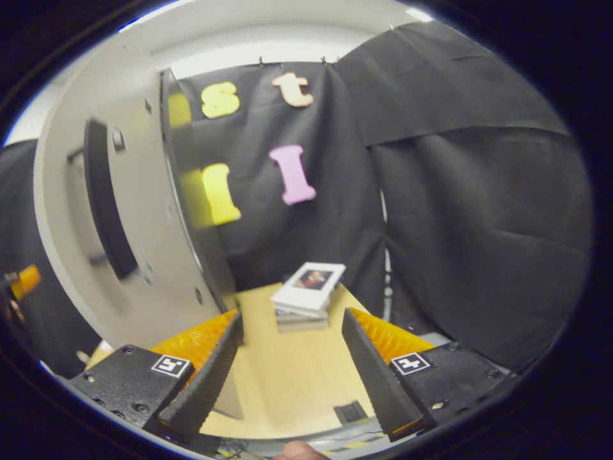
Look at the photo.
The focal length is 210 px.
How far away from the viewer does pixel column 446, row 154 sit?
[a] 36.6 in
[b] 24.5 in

b

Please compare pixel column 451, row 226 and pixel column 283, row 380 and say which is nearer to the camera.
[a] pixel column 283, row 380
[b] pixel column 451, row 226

a

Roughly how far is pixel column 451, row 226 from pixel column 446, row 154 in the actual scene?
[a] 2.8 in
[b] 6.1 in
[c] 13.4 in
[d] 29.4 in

c

